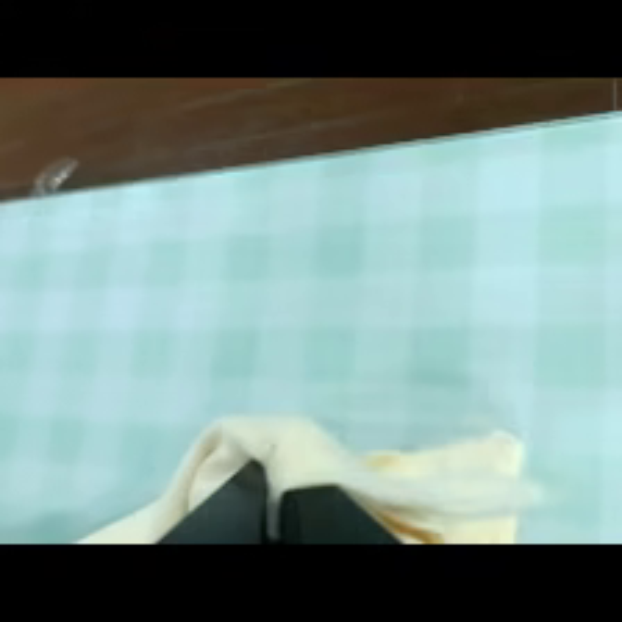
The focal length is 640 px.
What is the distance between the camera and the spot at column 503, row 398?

Roughly 15.7in.

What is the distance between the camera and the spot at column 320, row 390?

Roughly 17.8in.

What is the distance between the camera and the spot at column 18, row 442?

Roughly 22.7in.

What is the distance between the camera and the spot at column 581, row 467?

Roughly 14.6in.

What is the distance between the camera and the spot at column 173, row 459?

Roughly 19.4in.

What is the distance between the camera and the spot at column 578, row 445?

Roughly 14.7in.

